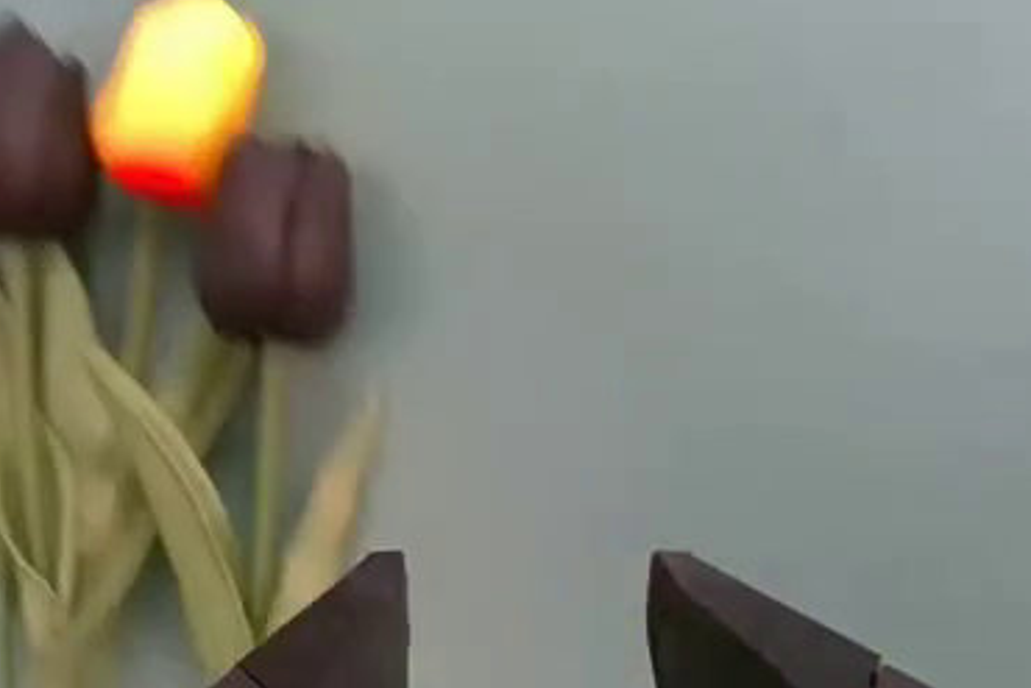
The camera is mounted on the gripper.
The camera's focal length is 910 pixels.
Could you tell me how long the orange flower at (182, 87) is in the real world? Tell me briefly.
About 4.5 centimeters, I think.
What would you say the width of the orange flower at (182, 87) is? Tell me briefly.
Best guess: 3.0 centimeters.
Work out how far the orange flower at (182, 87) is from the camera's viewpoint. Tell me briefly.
Roughly 18.9 centimeters.
